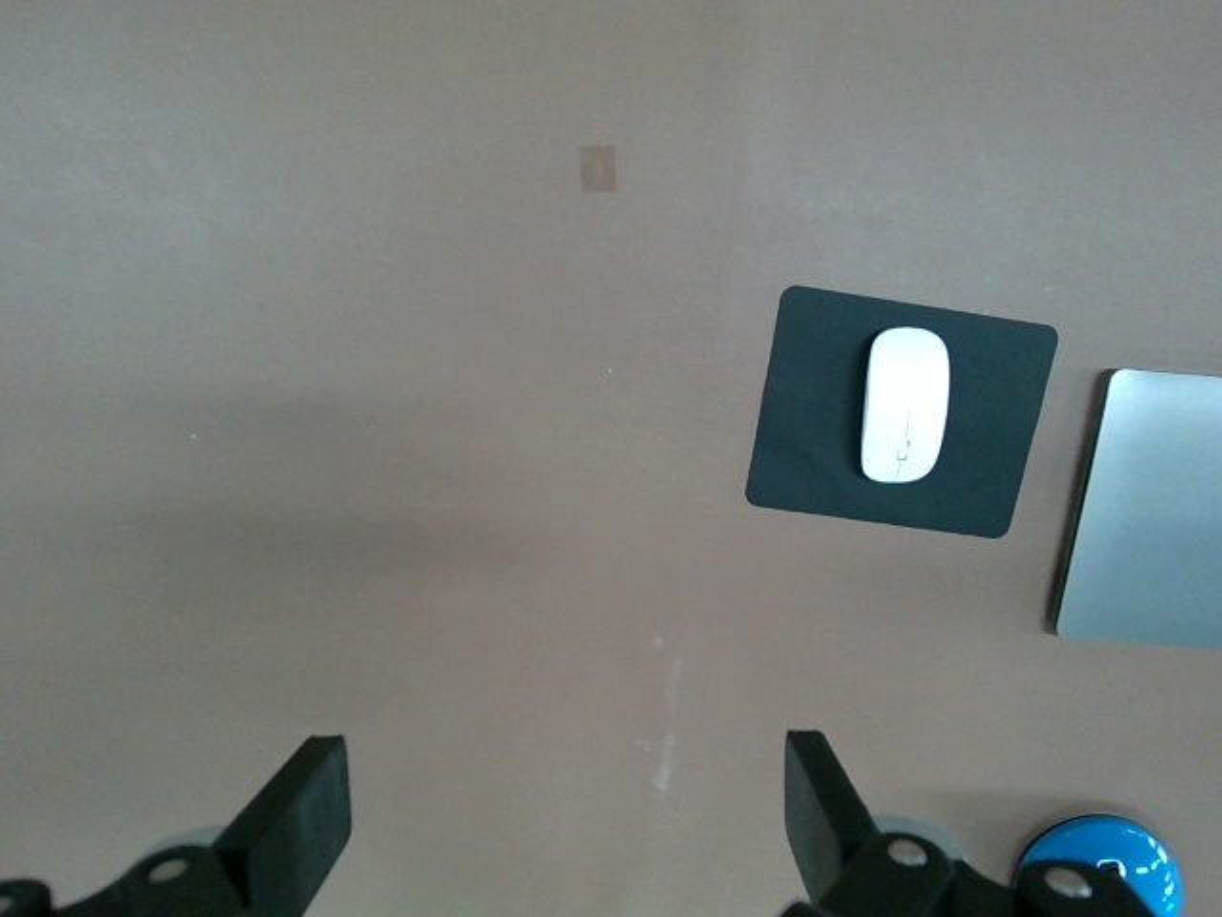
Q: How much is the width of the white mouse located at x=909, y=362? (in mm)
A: 58 millimeters or so.
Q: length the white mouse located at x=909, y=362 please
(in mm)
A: That's around 111 millimeters.
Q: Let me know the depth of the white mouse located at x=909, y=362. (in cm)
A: Approximately 51.9 centimeters.
